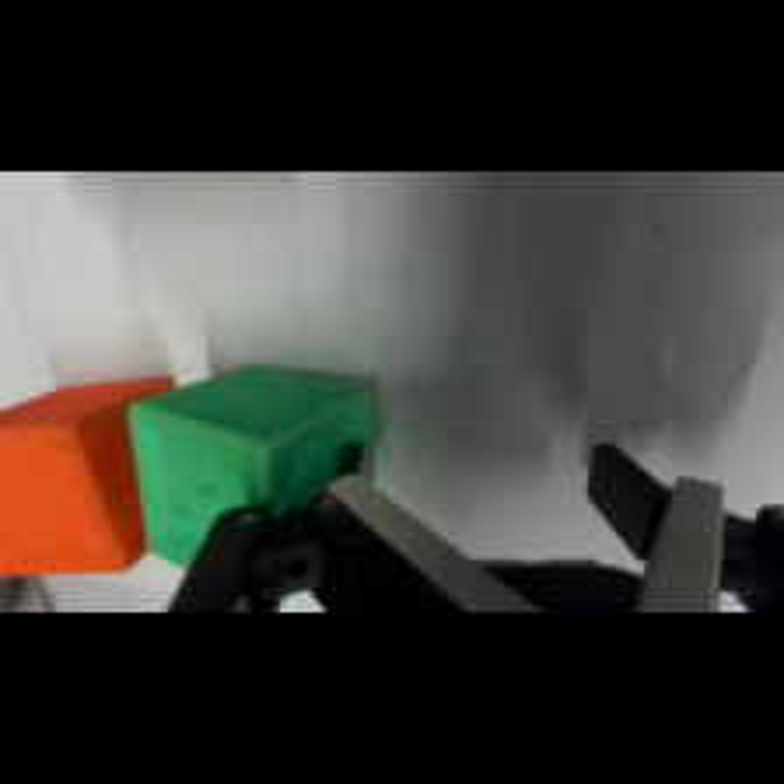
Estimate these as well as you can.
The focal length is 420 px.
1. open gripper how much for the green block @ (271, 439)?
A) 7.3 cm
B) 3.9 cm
A
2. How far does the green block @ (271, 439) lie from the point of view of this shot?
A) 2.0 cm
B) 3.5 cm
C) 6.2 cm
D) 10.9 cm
D
